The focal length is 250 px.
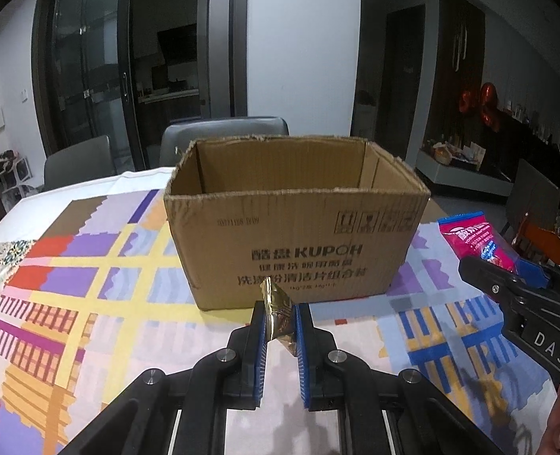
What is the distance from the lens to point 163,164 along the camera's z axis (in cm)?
63.3

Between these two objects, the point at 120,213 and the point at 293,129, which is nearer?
the point at 120,213

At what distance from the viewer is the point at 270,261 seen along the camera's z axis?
0.217 metres

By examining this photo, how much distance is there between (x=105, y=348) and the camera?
205 mm

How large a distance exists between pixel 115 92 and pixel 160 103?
0.678 metres

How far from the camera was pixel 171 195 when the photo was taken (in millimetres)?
171

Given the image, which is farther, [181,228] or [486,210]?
[486,210]

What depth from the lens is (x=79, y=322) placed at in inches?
8.84

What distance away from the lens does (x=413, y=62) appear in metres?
1.971

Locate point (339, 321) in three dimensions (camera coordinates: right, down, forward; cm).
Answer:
(6.7, 10.5, 25.4)

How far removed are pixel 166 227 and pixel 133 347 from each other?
226 millimetres

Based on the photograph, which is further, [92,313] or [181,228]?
[92,313]

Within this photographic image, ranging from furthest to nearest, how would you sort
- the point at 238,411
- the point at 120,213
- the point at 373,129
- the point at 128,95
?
the point at 373,129
the point at 128,95
the point at 120,213
the point at 238,411

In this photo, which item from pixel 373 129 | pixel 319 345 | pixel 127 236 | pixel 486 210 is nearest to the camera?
pixel 319 345

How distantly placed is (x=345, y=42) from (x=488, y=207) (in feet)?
7.881

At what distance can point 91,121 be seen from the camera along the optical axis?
1.187m

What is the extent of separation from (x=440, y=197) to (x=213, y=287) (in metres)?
2.530

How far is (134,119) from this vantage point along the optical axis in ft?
4.064

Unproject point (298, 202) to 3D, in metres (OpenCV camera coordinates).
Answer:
(0.014, -0.019, 0.182)

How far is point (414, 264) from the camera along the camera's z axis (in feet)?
1.077

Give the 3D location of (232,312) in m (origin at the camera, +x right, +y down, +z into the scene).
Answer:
(-0.054, 0.095, 0.262)

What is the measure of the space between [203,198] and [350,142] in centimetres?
21.8

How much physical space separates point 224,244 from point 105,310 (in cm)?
21.0
